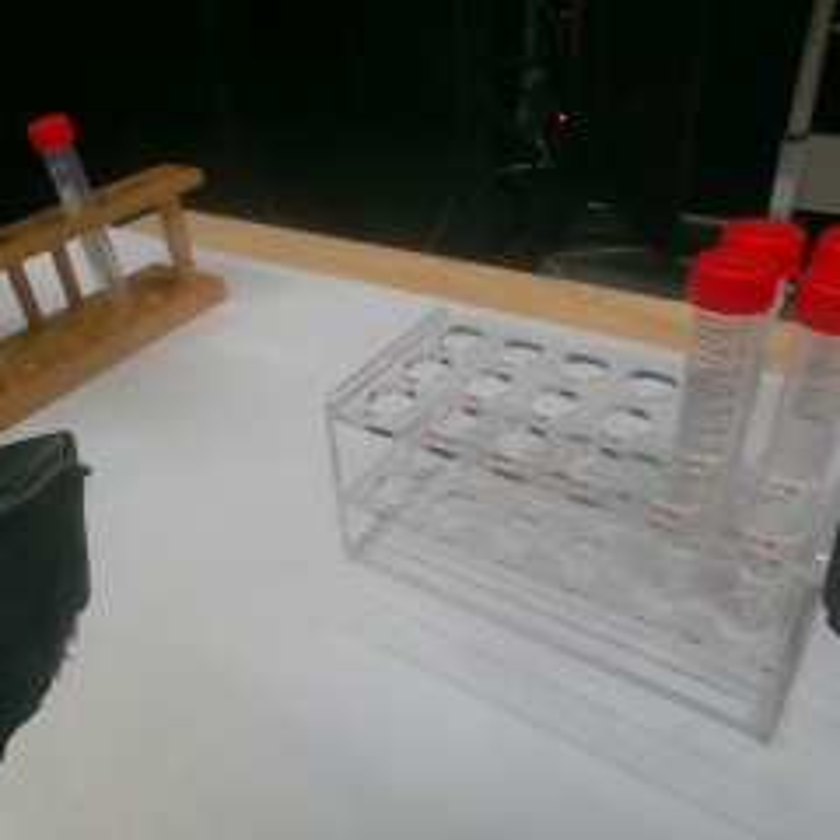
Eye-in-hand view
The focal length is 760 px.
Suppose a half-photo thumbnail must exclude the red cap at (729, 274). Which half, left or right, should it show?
left
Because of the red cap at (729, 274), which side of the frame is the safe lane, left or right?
left
